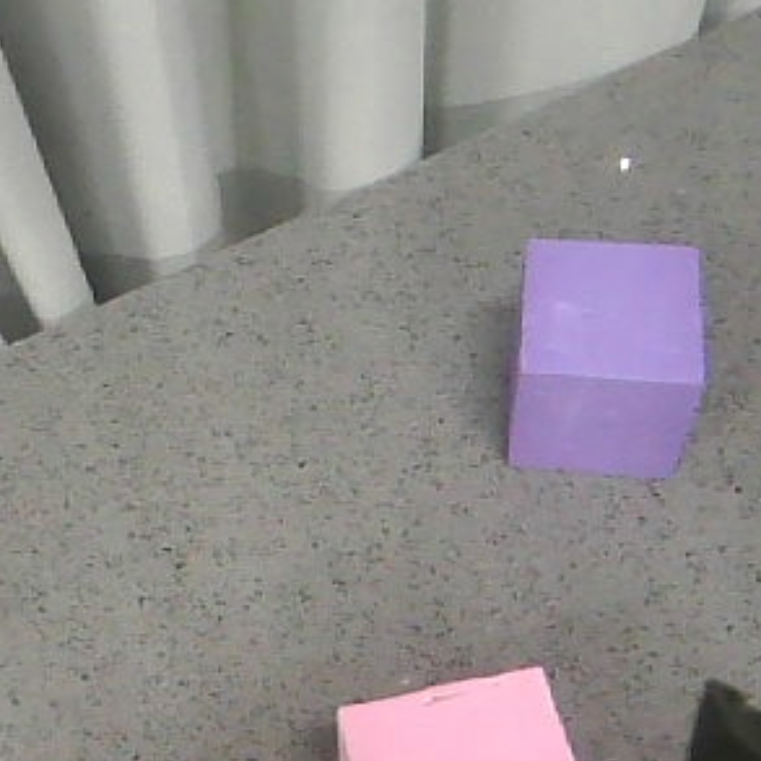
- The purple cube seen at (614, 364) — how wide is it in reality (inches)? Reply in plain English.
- Just about 2.3 in.
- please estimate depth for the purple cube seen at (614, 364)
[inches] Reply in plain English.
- About 16.6 in.
